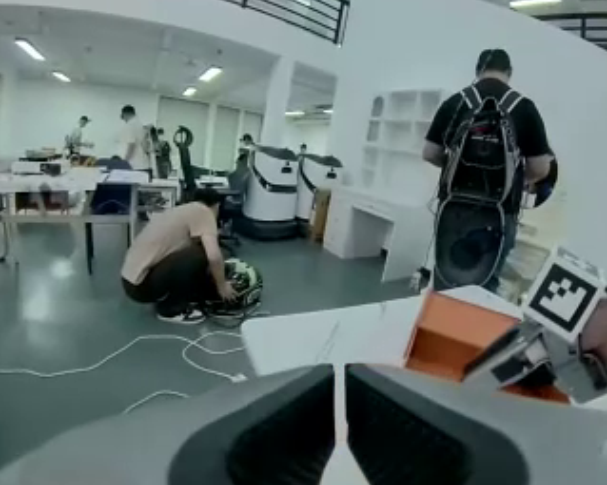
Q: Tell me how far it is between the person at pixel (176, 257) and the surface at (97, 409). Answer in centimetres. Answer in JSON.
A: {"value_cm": 82.3}
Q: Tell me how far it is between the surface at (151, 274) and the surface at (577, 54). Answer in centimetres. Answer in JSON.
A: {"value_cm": 320.1}
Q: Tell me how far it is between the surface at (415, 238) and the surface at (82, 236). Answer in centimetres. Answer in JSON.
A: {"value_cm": 318.6}
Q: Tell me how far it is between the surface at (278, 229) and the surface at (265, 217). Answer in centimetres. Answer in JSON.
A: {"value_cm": 19.6}
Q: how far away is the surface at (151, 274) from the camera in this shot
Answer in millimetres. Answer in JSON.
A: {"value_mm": 1471}
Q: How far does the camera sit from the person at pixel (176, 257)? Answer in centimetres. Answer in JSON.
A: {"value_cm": 151.4}
